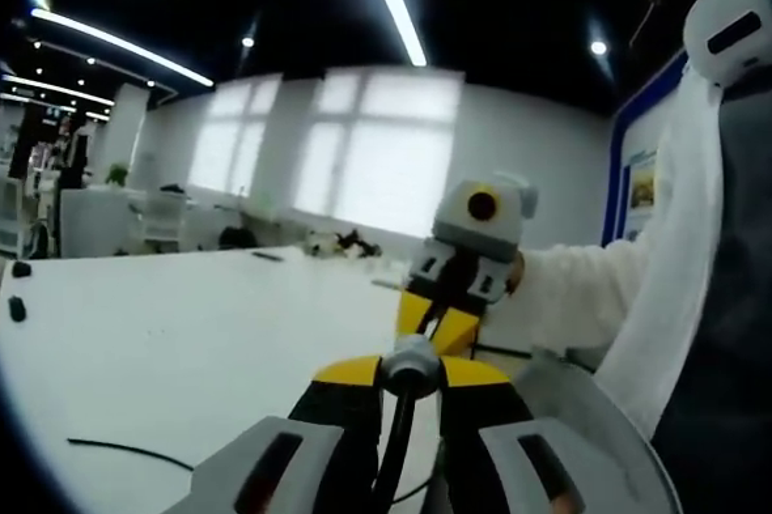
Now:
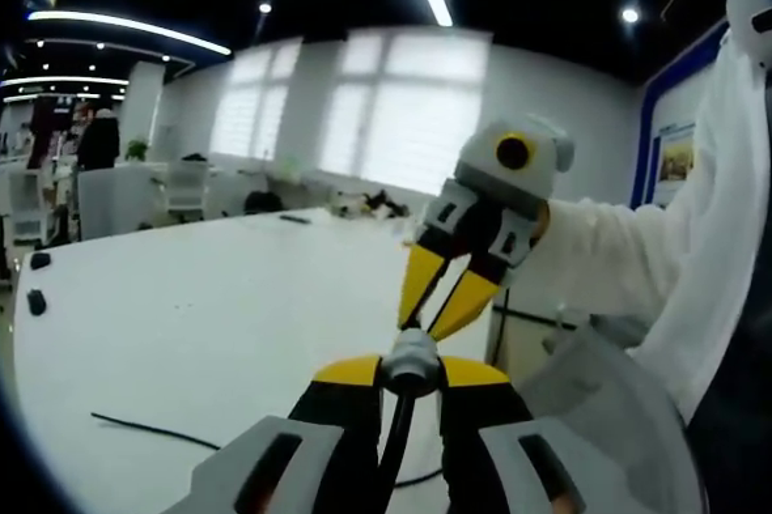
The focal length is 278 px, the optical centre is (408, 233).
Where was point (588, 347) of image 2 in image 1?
[545, 372]
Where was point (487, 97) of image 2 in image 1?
[459, 136]
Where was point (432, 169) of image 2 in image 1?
[404, 209]
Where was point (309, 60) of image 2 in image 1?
[287, 98]
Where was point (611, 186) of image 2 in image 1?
[583, 219]
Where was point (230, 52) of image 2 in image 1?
[212, 84]
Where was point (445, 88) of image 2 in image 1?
[418, 128]
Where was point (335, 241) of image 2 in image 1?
[307, 279]
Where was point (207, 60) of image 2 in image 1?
[189, 90]
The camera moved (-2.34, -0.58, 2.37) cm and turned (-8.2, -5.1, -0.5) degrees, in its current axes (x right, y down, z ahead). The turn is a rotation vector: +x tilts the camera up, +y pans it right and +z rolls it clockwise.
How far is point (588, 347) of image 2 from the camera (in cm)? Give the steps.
In image 1: (545, 372)
Lens distortion: too large to triangulate
Depth by eye ≈ 27.1 cm
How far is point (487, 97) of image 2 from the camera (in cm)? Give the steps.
In image 1: (459, 136)
Lens distortion: too large to triangulate
Depth by eye ≈ 229.5 cm
